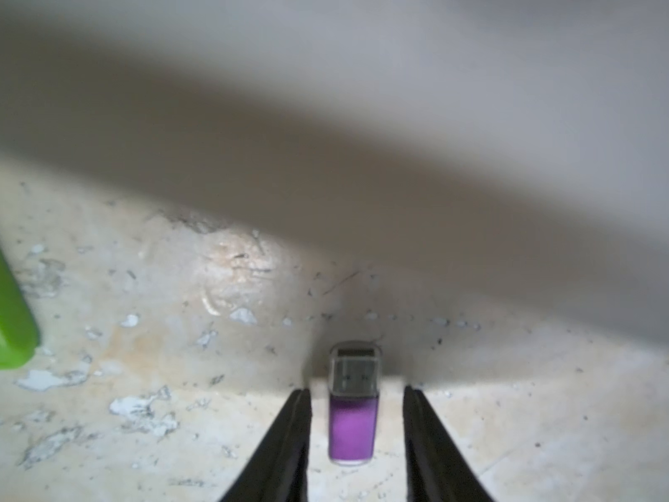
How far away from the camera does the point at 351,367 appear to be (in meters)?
0.089

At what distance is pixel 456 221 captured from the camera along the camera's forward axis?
7.5 centimetres

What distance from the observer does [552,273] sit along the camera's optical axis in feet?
0.266

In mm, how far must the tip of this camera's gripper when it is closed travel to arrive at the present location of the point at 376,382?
13

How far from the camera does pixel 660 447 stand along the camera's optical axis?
0.377 ft

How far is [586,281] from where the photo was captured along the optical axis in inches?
3.23

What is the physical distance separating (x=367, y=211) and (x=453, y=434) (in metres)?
0.094

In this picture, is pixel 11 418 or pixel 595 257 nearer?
pixel 595 257

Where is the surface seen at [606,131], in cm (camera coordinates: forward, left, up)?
(6.5, -6.6, 2.7)

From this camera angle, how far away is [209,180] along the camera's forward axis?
0.233 feet

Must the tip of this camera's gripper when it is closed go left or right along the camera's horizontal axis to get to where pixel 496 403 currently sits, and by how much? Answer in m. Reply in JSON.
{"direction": "right", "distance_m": 0.056}

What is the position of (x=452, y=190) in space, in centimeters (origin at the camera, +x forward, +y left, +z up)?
(7.1, -3.1, 1.5)

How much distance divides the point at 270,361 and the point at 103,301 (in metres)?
0.052

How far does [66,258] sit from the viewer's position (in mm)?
80

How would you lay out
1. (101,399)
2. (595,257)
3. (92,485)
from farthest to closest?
(92,485) > (101,399) > (595,257)

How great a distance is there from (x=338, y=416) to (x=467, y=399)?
0.049 metres

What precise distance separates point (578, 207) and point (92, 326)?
14.4cm

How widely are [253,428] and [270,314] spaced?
0.051 m

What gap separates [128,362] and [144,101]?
0.077m

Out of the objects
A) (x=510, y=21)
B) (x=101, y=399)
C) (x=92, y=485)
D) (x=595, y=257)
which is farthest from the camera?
(x=92, y=485)

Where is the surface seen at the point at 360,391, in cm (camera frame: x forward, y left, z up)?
(9.2, -0.9, -4.3)

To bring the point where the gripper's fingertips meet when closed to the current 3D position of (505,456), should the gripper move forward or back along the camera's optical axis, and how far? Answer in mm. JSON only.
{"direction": "forward", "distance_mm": 21}

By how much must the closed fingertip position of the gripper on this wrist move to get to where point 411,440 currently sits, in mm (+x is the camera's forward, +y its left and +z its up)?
(-15, -17, -2)

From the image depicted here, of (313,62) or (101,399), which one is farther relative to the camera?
(101,399)

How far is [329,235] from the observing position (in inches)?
3.03

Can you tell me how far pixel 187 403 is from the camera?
104mm

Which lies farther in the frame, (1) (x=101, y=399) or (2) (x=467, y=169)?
(1) (x=101, y=399)
